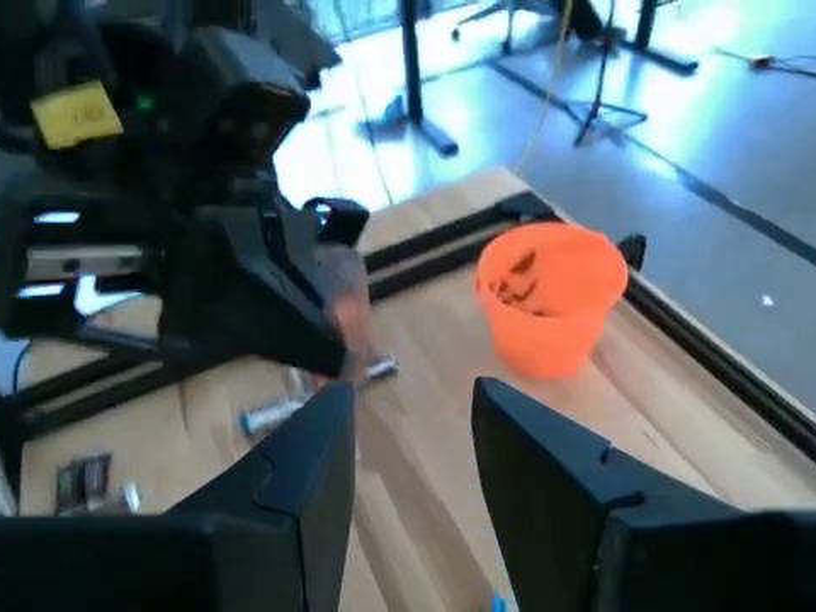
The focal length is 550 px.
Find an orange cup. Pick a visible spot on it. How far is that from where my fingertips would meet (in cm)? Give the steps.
Where the fingertips would meet: pixel (424, 399), depth ≈ 10.9 cm
Orange cup: pixel (549, 269), depth ≈ 64.0 cm
Ahead = object depth - fingertip depth = 64.0 - 10.9 = 53.1 cm
Right of the fingertips ≈ 19.7 cm
Down from the fingertips ≈ -6.0 cm
Total distance = √(ahead² + right² + down²) = √(53.1² + 19.7² + (-6.0)²) = 57.0 cm
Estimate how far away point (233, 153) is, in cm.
23.9
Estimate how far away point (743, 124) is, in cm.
243.2
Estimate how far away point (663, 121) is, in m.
2.547
